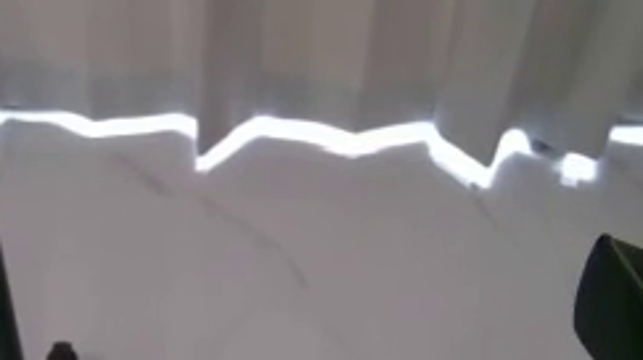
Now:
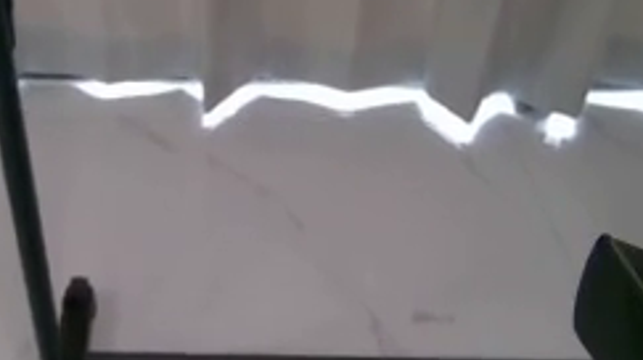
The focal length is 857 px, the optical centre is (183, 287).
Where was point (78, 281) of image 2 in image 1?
[60, 347]
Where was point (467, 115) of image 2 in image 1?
[484, 158]
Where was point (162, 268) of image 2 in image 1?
[154, 329]
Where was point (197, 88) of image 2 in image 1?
[190, 127]
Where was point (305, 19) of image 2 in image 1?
[309, 51]
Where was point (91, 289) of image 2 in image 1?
[75, 356]
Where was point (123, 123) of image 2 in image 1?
[111, 163]
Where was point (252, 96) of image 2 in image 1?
[251, 136]
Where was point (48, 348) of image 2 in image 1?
out of view
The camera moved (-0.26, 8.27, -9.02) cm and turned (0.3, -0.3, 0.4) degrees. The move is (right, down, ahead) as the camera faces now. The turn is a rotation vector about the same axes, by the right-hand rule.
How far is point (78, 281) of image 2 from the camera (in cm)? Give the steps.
Match in image 1: (60, 347)
Lens distortion: small
Without the rotation = (60, 347) rotated by (-0.3, 0.3, -0.4) degrees = (65, 352)
Disparity in y = 352 − 281 = 71 px
Pixels from centre = 352 − 287 = 65 px
Depth = (focal length × move down − pixels from centre × move ahead) / disparity = (857 × 8.27 − 65 × (-9.02)) / 71 = (7087.39 − (-586.3)) / 71 = 7673.69 / 71 = 108.1 cm
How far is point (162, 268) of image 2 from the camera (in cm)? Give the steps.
Match in image 1: (154, 329)
Lens distortion: small
Without the rotation = (154, 329) rotated by (-0.3, 0.3, -0.4) degrees = (159, 334)
Disparity in y = 334 − 268 = 66 px
Pixels from centre = 334 − 287 = 47 px
Depth = (focal length × move down − pixels from centre × move ahead) / disparity = (857 × 8.27 − 47 × (-9.02)) / 66 = (7087.39 − (-423.94)) / 66 = 7511.33 / 66 = 113.8 cm
